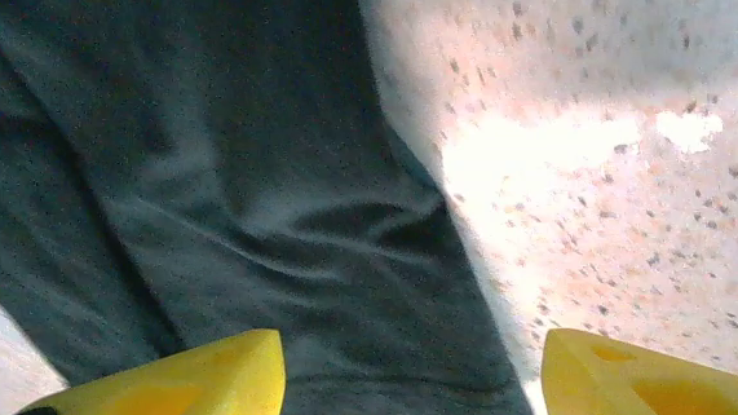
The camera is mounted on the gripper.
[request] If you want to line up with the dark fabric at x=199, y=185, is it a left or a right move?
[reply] Left.
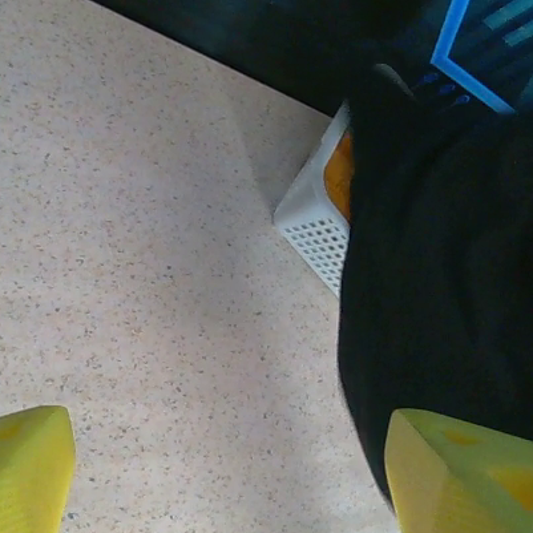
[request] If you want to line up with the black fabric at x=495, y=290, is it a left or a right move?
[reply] Right.
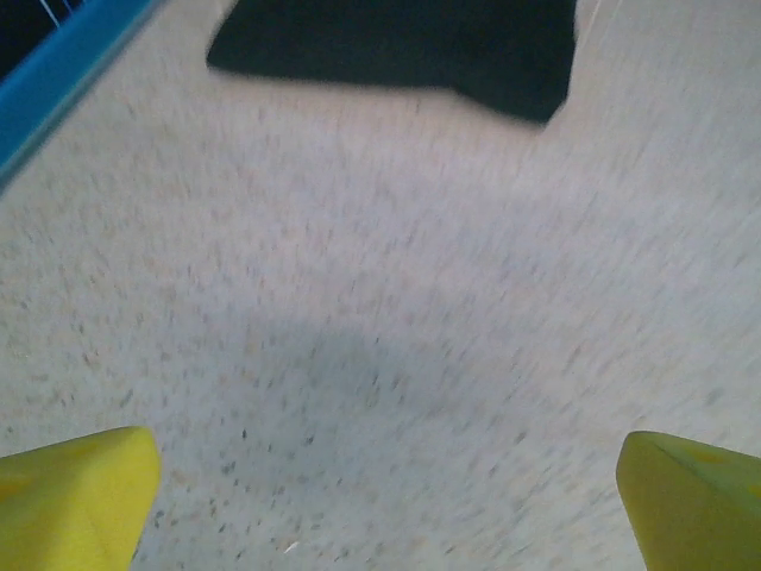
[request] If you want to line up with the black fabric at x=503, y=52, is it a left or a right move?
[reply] Right.
